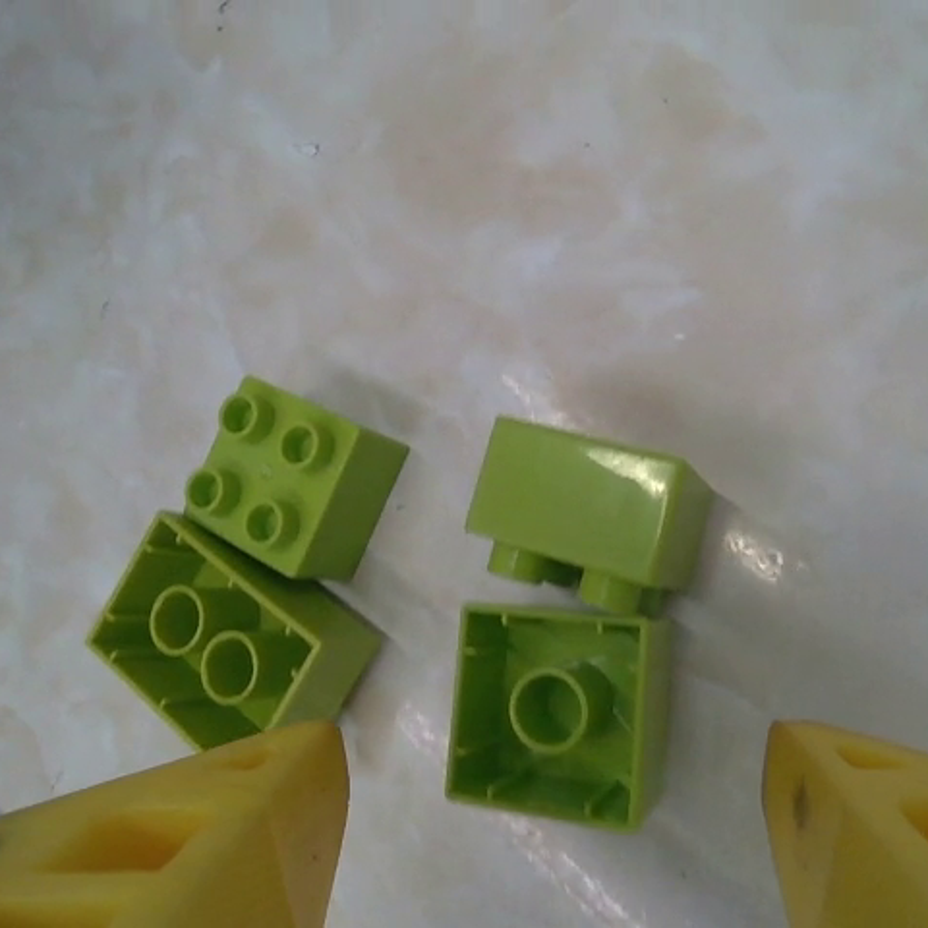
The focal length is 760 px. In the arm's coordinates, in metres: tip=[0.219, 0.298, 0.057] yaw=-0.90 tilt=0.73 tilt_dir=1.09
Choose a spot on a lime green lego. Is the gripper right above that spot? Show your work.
Lime green lego: pixel (596, 517)
Where the gripper would land: (618, 731)
Error right in the image ≈ 0.001 m
Error up in the image ≈ 0.032 m
Image right, in the arm's axes = (cos(yaw), sin(yaw)) = (cos(-0.90), sin(-0.90)) = (0.622, -0.783)
Image up, in the arm's axes = (-sin(yaw), cos(yaw)) = (0.783, 0.622)
Move = error right × image right + error up × image up = 0.001 × (0.622, -0.783) + 0.032 × (0.783, 0.622) = (0.026, 0.019) m
New position = tip + move = (0.219, 0.298) + (0.026, 0.019) = (0.245, 0.317) m
Distance to move = √(0.026² + 0.019²) = 0.032 m
Lined up (within 0.02 m)? 0.032 ≥ 0.02, so no
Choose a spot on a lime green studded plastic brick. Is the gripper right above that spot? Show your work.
Lime green studded plastic brick: pixel (561, 691)
Where the gripper would land: (618, 731)
Error right in the image ≈ -0.011 m
Error up in the image ≈ 0.006 m
Image right, in the arm's axes = (cos(yaw), sin(yaw)) = (cos(-0.90), sin(-0.90)) = (0.622, -0.783)
Image up, in the arm's axes = (-sin(yaw), cos(yaw)) = (0.783, 0.622)
Move = error right × image right + error up × image up = -0.011 × (0.622, -0.783) + 0.006 × (0.783, 0.622) = (-0.002, 0.012) m
New position = tip + move = (0.219, 0.298) + (-0.002, 0.012) = (0.217, 0.310) m
Distance to move = √((-0.002)² + 0.012²) = 0.012 m
Lined up (within 0.02 m)? 0.012 < 0.02, so yes
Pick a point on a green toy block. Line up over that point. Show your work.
Green toy block: pixel (234, 648)
Where the gripper would land: (618, 731)
Error right in the image ≈ -0.075 m
Error up in the image ≈ 0.013 m
Image right, in the arm's axes = (cos(yaw), sin(yaw)) = (cos(-0.90), sin(-0.90)) = (0.622, -0.783)
Image up, in the arm's axes = (-sin(yaw), cos(yaw)) = (0.783, 0.622)
Move = error right × image right + error up × image up = -0.075 × (0.622, -0.783) + 0.013 × (0.783, 0.622) = (-0.036, 0.067) m
New position = tip + move = (0.219, 0.298) + (-0.036, 0.067) = (0.183, 0.365) m
Distance to move = √((-0.036)² + 0.067²) = 0.076 m
Lined up already (within 0.02 m)? 0.076 ≥ 0.02, so no
